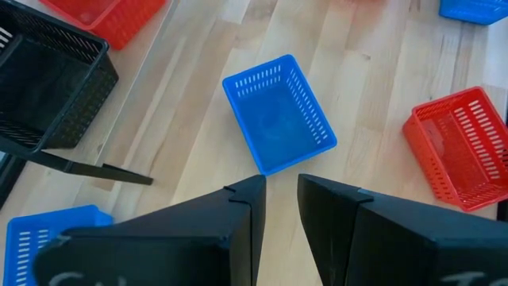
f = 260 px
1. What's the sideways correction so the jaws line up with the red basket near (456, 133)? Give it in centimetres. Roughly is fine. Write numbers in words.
thirty-two centimetres right
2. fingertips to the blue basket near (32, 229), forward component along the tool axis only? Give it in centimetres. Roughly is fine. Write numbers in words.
eighteen centimetres
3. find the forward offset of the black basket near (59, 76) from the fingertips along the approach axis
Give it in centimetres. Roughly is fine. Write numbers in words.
nineteen centimetres
